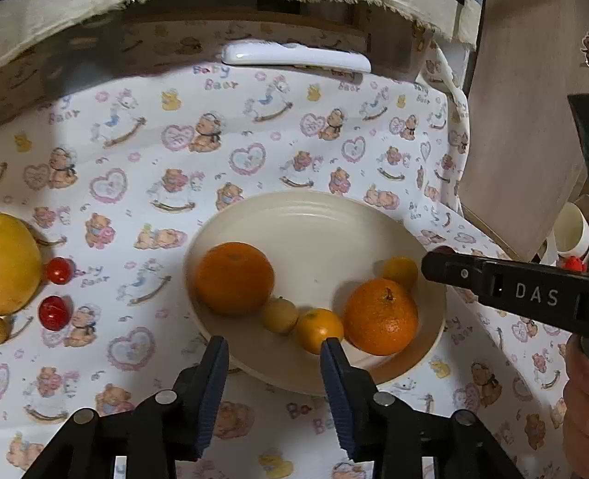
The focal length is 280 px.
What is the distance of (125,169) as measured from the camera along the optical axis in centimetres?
21.1

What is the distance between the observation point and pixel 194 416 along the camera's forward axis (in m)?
0.06

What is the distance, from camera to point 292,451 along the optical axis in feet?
0.41

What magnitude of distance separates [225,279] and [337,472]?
132mm

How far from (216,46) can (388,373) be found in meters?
0.35

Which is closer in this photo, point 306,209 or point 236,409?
point 236,409

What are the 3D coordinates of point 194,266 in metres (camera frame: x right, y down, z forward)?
(-0.070, 0.018, 0.189)

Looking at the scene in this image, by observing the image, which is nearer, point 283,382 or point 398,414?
point 398,414

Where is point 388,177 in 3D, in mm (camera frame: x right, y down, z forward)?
(122, -82, 351)

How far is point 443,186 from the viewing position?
41.4 cm

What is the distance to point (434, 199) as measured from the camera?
420 millimetres

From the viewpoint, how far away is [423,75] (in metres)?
0.36

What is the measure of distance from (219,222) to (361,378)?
18.0 centimetres

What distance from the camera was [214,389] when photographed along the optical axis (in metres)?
0.08

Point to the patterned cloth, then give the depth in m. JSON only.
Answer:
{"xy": [273, 147], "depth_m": 0.271}

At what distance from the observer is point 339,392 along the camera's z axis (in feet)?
0.26

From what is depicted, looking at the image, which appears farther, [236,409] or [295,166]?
[295,166]

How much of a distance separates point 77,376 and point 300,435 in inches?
5.96
